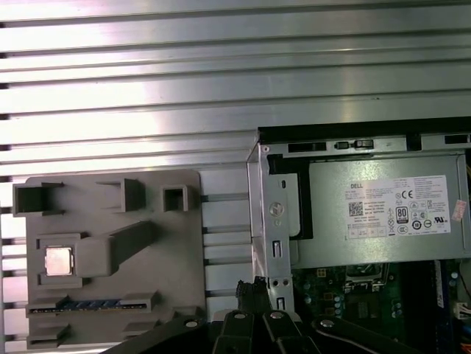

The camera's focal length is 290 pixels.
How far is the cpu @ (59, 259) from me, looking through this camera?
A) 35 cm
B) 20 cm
A

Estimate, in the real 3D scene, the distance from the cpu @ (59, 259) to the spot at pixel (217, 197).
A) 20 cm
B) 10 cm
A

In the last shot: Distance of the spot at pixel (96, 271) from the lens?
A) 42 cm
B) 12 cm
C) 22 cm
C

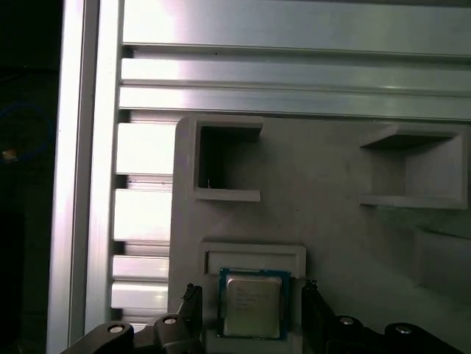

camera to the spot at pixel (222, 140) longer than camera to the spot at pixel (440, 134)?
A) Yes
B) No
A

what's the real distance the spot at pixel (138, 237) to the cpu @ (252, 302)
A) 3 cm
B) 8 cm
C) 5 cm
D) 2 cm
B

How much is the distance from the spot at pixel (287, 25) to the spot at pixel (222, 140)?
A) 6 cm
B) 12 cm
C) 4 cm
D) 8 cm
D

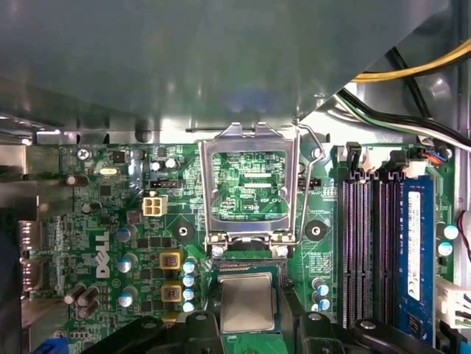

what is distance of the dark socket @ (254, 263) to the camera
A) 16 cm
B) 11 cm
A

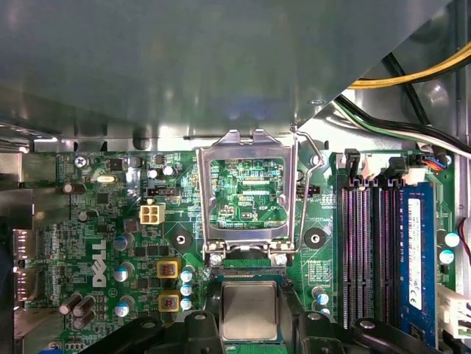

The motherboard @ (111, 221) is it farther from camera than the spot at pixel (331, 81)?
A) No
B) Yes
B

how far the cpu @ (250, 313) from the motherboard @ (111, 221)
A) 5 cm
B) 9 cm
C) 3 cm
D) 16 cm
B

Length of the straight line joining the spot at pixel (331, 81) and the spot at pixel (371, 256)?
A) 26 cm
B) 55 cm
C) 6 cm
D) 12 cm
D

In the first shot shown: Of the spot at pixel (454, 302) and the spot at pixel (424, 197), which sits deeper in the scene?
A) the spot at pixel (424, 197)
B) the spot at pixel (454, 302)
B

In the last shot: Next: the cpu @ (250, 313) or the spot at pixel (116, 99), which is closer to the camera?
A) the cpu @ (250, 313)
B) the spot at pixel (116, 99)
B

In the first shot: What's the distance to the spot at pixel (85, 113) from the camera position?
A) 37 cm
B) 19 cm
A

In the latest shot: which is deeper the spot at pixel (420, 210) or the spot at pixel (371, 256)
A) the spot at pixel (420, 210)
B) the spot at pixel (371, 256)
B

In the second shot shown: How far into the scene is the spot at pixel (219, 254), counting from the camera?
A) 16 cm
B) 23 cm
A

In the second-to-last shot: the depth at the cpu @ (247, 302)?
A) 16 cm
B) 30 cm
A

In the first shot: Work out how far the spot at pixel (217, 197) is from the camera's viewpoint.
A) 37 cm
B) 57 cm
A

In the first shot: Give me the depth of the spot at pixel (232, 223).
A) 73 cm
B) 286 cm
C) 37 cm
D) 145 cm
C

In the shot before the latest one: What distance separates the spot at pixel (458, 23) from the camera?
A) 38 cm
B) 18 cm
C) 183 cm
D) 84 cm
B

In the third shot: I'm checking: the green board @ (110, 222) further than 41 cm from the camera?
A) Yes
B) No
B

